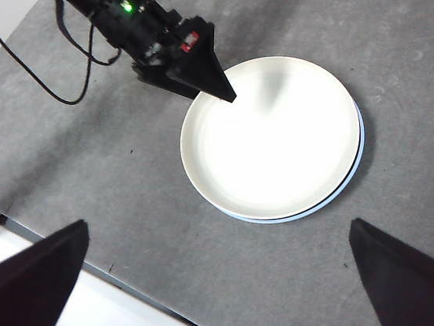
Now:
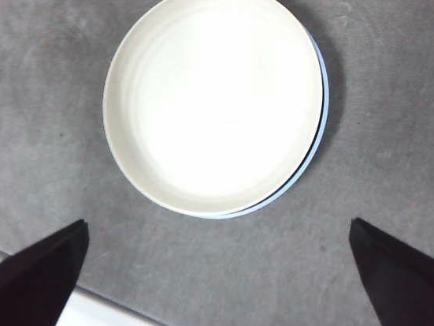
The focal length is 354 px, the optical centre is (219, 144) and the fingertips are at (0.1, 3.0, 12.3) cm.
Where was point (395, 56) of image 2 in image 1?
[415, 127]
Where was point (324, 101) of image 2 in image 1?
[359, 148]
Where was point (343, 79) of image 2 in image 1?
[374, 137]
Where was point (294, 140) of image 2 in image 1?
[329, 174]
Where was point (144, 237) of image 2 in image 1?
[186, 240]
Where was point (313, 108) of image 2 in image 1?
[348, 154]
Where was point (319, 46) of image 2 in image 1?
[360, 111]
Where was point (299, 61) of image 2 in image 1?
[342, 119]
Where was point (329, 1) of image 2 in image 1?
[368, 84]
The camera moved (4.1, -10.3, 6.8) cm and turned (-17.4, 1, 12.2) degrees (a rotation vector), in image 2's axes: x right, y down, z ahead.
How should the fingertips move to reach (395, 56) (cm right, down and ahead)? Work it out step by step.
In image 1: (415, 127)
Lens distortion: small
Corrected for the turn = (415, 127) rotated by (17.4, -1, -12.2) degrees = (402, -29)
Parallax in y = -29 − 56 = -85 px
Pixels from centre = -29 − 144 = -173 px
Depth = (focal length × move down − pixels from centre × move ahead) ÷ parallax = (354 × (-10.3) − (-173) × 6.8) ÷ (-85) = (-3646.2 − (-1176.4)) ÷ (-85) = -2469.8 ÷ (-85) = 29.1 cm
Right of the camera ≈ 14.3 cm
Down from the camera ≈ -7.2 cm
From the fingertips = (right, down, depth) − fingertips = (14.3, -7.2, 29.1) − (0.1, 3.0, 12.3) = (14.2, -10.2, 16.8) cm
Would closing now pinch that exact spot? no
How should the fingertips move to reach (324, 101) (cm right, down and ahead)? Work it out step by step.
In image 1: (359, 148)
Lens distortion: small
Corrected for the turn = (359, 148) rotated by (17.4, -1, -12.2) degrees = (345, 7)
Parallax in y = 7 − 101 = -94 px
Pixels from centre = 7 − 144 = -137 px
Depth = (focal length × move down − pixels from centre × move ahead) ÷ parallax = (354 × (-10.3) − (-137) × 6.8) ÷ (-94) = (-3646.2 − (-931.6)) ÷ (-94) = -2714.6 ÷ (-94) = 28.9 cm
Right of the camera = (x − centre x) × depth ÷ focal length = (324 − 219) × 28.9 ÷ 354 = 8.6 cm
Down from the camera = (y − centre y) × depth ÷ focal length = (101 − 144) × 28.9 ÷ 354 = -3.5 cm
From the fingertips = (right, down, depth) − fingertips = (8.6, -3.5, 28.9) − (0.1, 3.0, 12.3) = (8.5, -6.5, 16.6) cm
Would closing now pinch that exact spot? no
